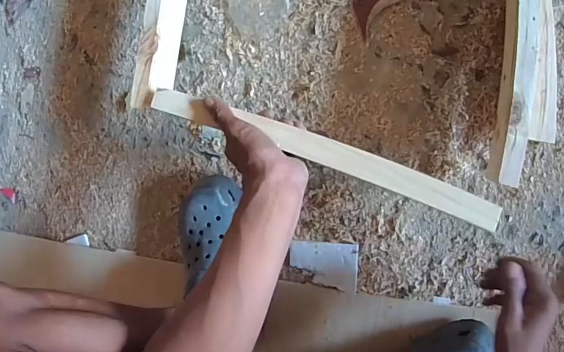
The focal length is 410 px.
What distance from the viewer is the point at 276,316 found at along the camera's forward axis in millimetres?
624

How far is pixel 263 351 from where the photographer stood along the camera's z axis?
0.657 meters

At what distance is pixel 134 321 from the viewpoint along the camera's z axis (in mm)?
420

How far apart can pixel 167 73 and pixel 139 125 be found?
0.169 m

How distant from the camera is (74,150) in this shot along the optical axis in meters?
0.733

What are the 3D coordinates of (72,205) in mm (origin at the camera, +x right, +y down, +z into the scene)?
(-418, 55, 745)

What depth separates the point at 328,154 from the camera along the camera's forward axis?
43.4cm

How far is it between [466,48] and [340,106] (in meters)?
0.194

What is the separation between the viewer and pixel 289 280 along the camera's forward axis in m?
0.609

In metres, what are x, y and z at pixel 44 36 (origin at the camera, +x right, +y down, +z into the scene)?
(-0.491, -0.312, 0.729)

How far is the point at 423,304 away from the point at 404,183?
0.232 m

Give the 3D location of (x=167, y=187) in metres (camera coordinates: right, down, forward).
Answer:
(-0.191, 0.018, 0.667)

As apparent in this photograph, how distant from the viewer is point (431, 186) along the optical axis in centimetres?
41.1

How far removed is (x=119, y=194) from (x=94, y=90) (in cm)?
20.2

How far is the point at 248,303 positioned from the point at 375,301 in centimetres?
26.8

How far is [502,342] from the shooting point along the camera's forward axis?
0.362m

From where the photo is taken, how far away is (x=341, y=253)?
566 mm
